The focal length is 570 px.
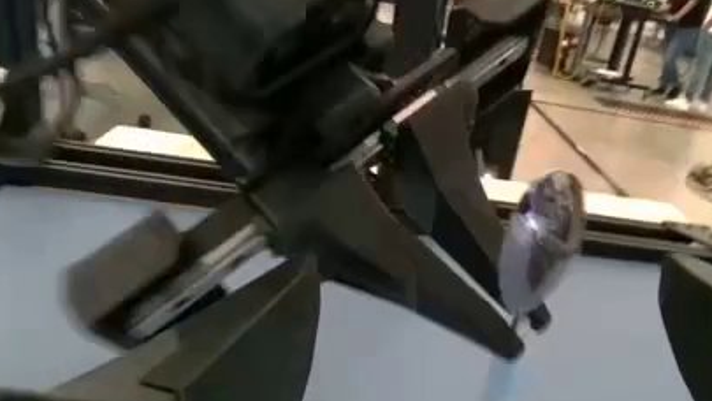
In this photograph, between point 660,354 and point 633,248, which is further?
point 633,248

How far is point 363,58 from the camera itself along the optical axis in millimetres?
188

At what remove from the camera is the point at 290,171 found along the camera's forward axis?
0.584 feet

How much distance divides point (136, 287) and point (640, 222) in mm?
613

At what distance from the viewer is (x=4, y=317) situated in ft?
1.33

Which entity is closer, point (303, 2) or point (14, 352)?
point (303, 2)

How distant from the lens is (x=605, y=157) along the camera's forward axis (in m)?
3.62

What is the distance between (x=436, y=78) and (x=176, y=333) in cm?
14.0

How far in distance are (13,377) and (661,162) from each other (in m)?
4.08

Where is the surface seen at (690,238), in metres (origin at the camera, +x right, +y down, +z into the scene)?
(0.380, 0.043, 0.612)

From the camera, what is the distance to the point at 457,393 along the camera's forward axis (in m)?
0.38

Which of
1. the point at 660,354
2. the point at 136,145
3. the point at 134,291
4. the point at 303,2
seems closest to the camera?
the point at 303,2

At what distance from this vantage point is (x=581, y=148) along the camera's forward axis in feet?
12.28

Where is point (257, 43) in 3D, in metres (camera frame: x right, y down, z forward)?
(-0.023, -0.038, 0.143)

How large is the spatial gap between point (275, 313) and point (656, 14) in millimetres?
5089

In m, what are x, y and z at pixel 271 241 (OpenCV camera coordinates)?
(-0.025, 0.013, 0.180)

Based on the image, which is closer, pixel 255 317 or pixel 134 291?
pixel 255 317

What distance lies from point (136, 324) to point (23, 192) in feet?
1.56

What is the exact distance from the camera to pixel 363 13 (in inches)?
6.50

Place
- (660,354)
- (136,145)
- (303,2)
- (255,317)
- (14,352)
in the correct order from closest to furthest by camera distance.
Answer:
(255,317), (303,2), (14,352), (660,354), (136,145)

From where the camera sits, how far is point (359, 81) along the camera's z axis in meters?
0.18

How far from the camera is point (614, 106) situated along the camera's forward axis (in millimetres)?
4714

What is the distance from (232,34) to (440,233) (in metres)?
0.09
